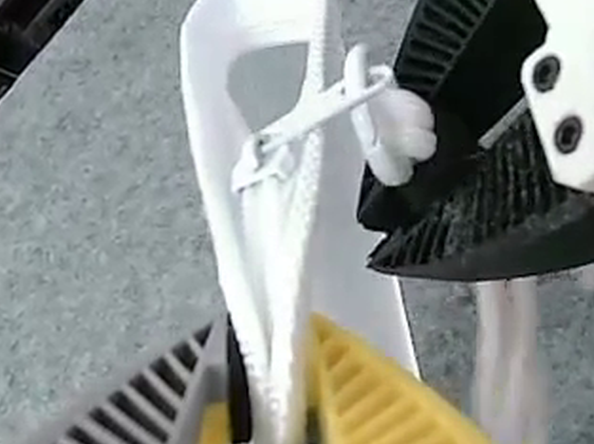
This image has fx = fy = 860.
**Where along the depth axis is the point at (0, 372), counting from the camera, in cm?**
It's 45.8 cm away.

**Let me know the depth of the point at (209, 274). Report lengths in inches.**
Roughly 17.2 in from the viewpoint.

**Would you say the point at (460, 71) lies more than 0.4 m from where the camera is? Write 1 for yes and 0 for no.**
0

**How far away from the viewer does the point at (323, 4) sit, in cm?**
The camera is 16.4 cm from the point at (323, 4).

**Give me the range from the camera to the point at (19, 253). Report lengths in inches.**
It's 19.5 in away.

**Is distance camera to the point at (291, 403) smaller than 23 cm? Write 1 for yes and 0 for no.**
1

